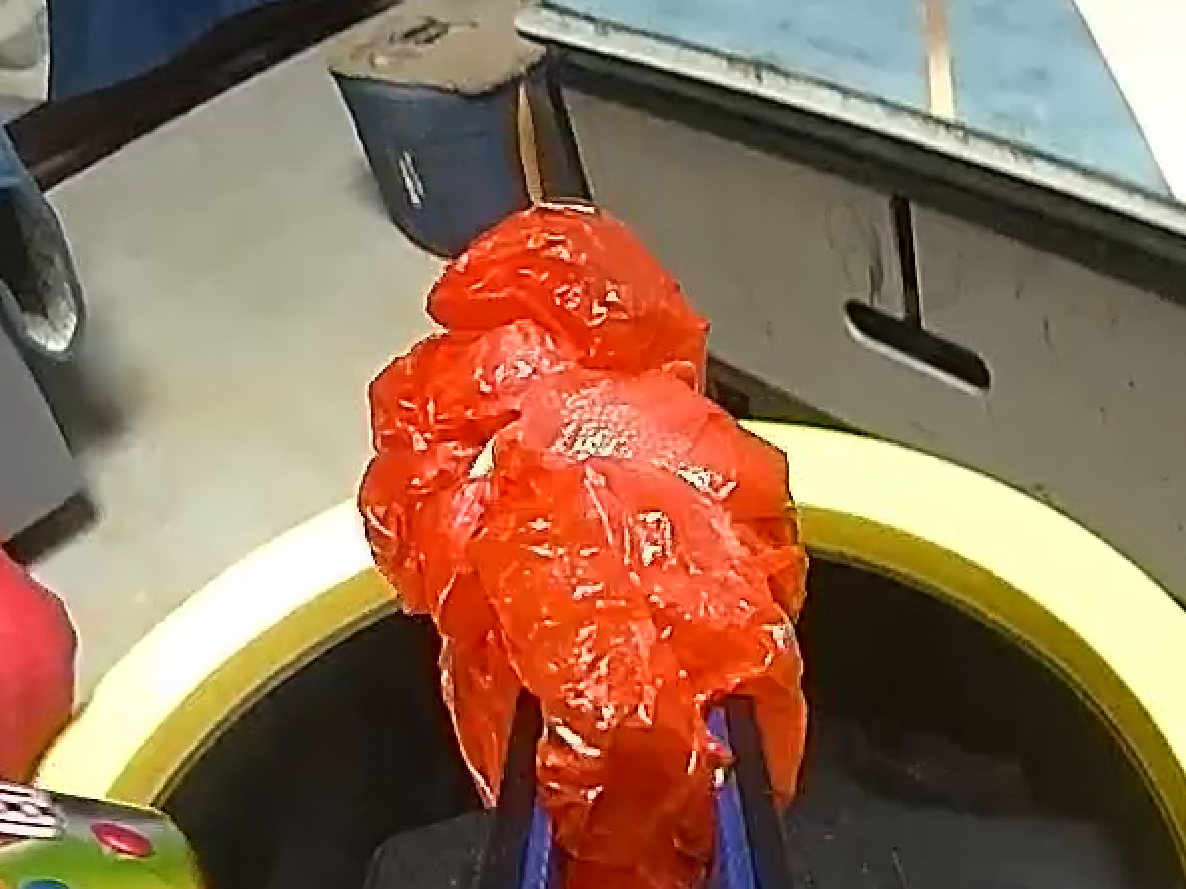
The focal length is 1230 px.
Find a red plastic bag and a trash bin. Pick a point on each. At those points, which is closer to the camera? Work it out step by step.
Red plastic bag: at (595, 538), depth ~ 12.7 cm
Trash bin: at (1006, 685), depth ~ 26.3 cm
Depths: 12.7 < 26.3
Closer: red plastic bag
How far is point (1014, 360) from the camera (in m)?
0.63
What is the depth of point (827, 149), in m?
0.64
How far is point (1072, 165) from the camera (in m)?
0.52
